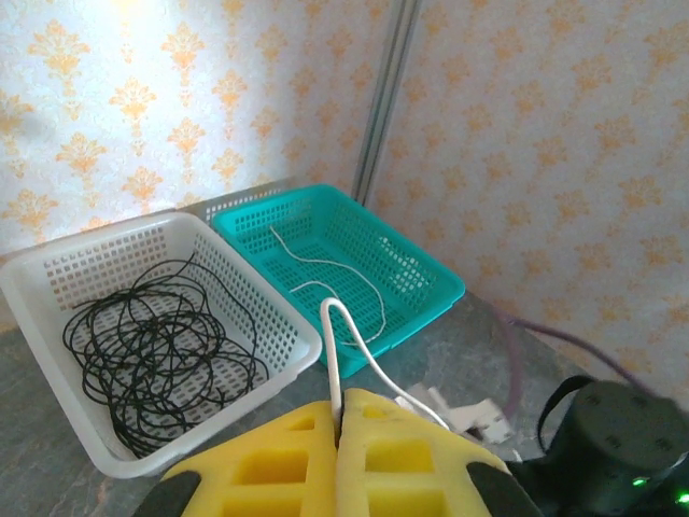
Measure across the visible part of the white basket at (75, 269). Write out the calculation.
Real size ≈ 26.9 cm
Opposite edges: (52, 388), (244, 261)
Apparent size = √((244 − 52)² + (388 − 261)²) = 230 px
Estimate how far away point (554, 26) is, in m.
0.62
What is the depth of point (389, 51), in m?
0.80
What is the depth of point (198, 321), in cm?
62.6
